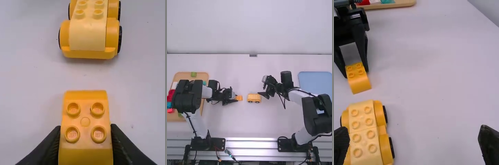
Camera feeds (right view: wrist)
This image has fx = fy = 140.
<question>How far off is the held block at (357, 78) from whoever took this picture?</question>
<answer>Seen from the camera, the held block at (357, 78) lies at a depth of 225 mm.</answer>
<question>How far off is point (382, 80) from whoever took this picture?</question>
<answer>Seen from the camera, point (382, 80) lies at a depth of 254 mm.</answer>
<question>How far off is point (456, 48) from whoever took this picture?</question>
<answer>Seen from the camera, point (456, 48) lies at a depth of 329 mm.</answer>
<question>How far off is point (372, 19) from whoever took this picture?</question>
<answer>Seen from the camera, point (372, 19) lies at a depth of 370 mm.</answer>
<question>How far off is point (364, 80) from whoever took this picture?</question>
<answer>Seen from the camera, point (364, 80) lies at a depth of 228 mm.</answer>
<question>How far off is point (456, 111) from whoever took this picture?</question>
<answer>Seen from the camera, point (456, 111) lies at a depth of 231 mm.</answer>
